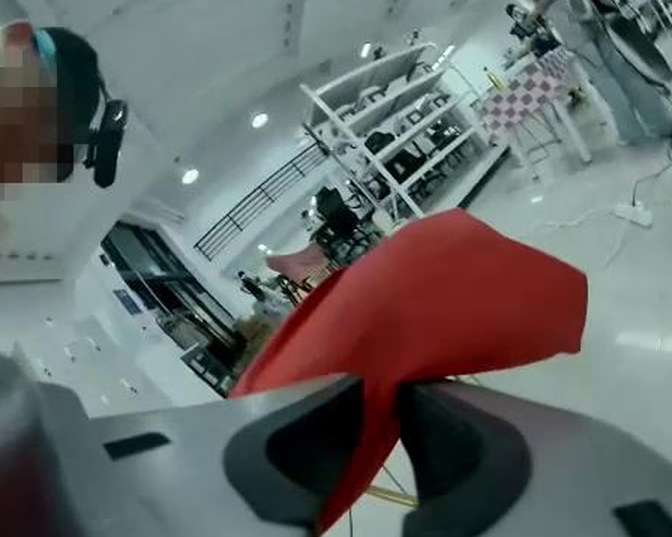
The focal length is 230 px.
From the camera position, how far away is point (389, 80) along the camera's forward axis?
2403mm

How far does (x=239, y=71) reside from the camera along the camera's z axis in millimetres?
2061

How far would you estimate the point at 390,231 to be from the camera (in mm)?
2285

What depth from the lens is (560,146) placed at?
4.310 ft

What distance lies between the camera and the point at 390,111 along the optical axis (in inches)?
91.99

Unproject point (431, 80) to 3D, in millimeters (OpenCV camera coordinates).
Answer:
(1082, -2355, 2127)

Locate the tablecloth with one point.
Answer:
[435, 297]

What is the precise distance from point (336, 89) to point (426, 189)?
1.93 meters

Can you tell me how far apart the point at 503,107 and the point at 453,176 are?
65.74 inches

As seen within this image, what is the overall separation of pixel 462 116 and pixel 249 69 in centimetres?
290.6

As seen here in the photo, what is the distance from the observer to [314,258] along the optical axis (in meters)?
3.17

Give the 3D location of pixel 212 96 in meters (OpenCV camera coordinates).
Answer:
(-1.505, -1.923, 2.138)

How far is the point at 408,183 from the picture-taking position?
1.96 metres

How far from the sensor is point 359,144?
1.83 meters

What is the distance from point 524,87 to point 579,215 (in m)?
0.93
